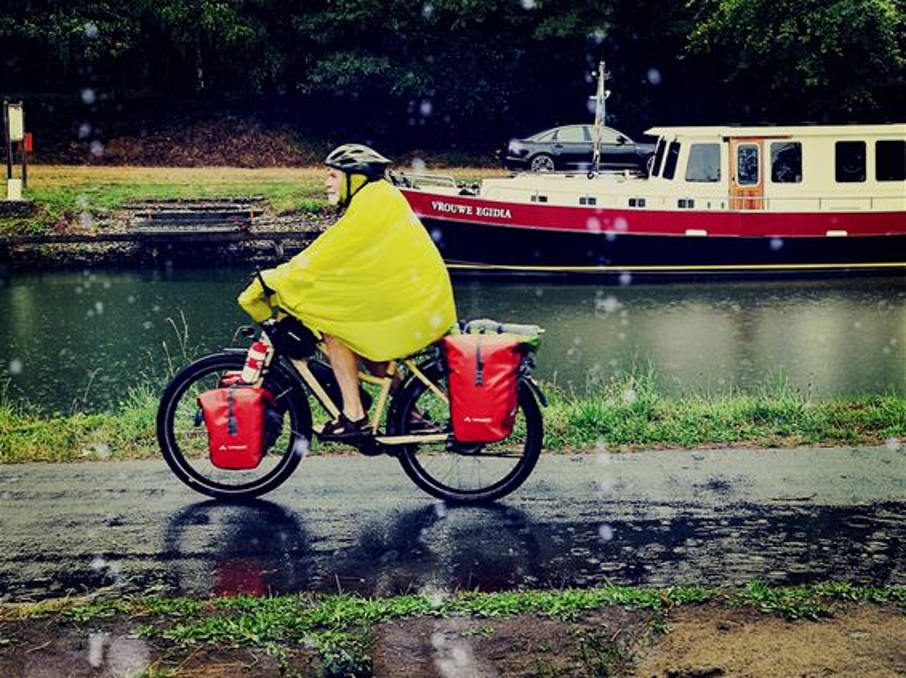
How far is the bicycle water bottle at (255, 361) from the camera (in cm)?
685.9
